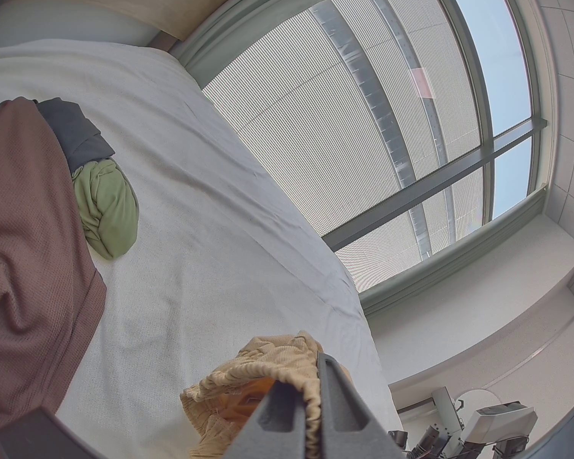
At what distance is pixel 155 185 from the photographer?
0.33 meters

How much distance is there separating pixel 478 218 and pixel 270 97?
2221mm

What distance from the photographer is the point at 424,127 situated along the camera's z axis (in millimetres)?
1131

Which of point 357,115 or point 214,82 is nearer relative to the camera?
point 214,82

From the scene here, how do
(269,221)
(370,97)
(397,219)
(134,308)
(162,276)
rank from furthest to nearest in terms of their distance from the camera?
(397,219) > (370,97) > (269,221) > (162,276) > (134,308)

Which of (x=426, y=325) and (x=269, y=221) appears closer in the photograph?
(x=269, y=221)

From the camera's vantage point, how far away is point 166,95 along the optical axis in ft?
1.69

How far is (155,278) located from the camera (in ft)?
0.80

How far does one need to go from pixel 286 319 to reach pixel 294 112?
1.10 meters

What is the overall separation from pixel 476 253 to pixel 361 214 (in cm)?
145.9

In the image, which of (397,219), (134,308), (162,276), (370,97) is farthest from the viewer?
(397,219)

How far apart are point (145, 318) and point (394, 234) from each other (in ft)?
5.60

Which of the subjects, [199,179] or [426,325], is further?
[426,325]

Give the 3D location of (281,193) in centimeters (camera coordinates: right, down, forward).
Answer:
(-3.3, -20.6, 111.2)

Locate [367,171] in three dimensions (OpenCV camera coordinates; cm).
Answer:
(56.9, -42.5, 132.5)

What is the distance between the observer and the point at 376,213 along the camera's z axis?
1444 millimetres

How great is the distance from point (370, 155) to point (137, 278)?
1.41m

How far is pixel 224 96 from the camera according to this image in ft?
3.23

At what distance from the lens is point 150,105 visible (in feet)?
1.37

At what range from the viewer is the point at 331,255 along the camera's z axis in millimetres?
1339

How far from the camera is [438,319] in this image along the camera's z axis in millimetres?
1505

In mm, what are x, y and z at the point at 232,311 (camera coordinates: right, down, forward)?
(-101, 146, 332)

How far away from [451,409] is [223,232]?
8.056 ft
